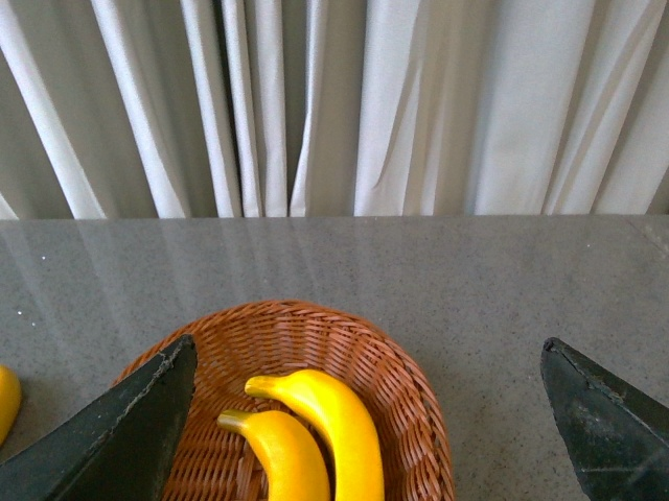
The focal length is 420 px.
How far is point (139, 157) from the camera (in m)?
0.64
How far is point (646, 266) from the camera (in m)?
0.52
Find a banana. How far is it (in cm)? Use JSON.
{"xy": [284, 446], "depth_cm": 27.8}
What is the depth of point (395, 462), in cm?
28.2
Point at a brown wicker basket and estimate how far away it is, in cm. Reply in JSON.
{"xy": [249, 339], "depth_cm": 36.9}
